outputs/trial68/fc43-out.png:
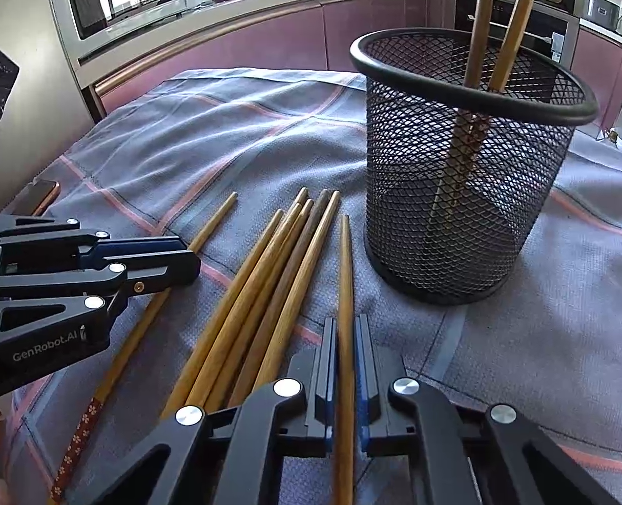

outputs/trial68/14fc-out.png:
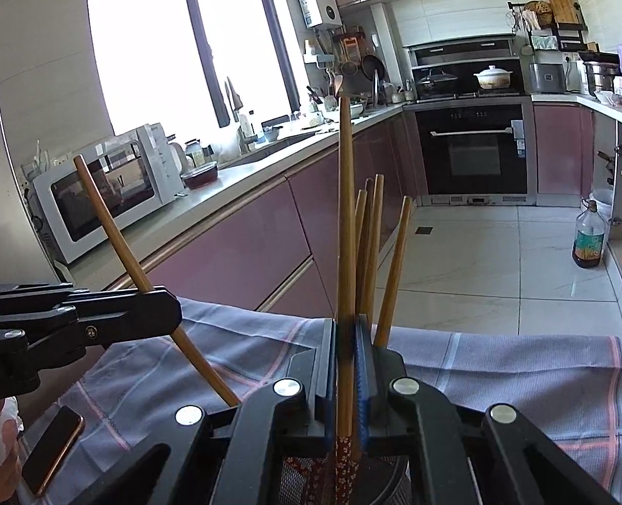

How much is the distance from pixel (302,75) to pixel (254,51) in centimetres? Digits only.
40.1
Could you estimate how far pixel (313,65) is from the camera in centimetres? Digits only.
200.2
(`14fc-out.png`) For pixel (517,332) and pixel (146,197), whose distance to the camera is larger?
pixel (517,332)
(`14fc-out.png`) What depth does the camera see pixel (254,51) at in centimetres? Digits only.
179.4
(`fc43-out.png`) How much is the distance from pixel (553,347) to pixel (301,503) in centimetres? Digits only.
12.3
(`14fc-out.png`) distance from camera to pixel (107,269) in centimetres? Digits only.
56.8
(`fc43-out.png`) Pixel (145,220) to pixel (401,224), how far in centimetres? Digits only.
16.3
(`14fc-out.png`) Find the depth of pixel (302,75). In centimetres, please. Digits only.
201.7
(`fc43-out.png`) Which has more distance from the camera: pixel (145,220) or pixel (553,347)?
pixel (145,220)
